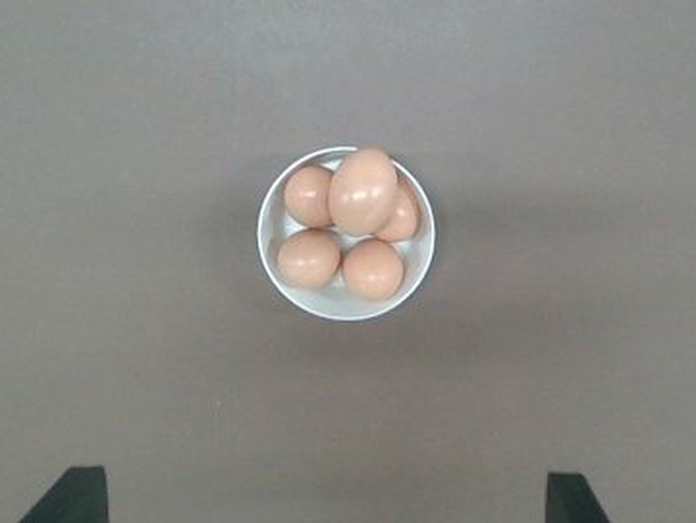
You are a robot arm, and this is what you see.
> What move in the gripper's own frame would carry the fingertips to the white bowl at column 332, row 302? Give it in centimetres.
2.1 to the left, then 3.9 down, then 35.3 forward
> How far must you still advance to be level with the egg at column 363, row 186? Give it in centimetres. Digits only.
32.7
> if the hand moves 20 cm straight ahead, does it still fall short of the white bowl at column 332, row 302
yes
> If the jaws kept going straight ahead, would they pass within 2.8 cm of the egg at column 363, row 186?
no
